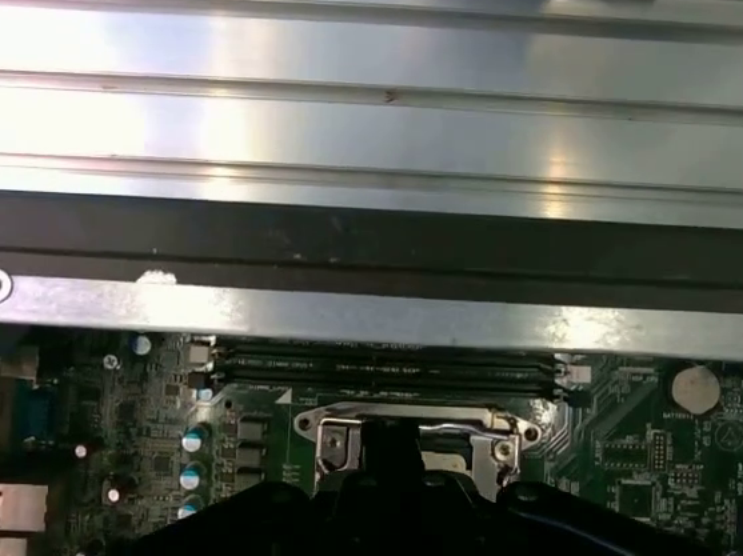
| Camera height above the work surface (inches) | 9.9 |
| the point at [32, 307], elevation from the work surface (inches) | 7.0 |
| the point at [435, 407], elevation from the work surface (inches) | 1.3 |
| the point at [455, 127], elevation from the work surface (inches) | 0.0 |
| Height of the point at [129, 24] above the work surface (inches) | 0.0 |
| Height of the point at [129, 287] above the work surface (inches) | 7.0 |
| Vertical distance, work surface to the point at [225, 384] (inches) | 1.3 |
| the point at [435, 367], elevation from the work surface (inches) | 1.3 |
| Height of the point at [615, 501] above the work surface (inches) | 1.3 |
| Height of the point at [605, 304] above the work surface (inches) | 7.0 |
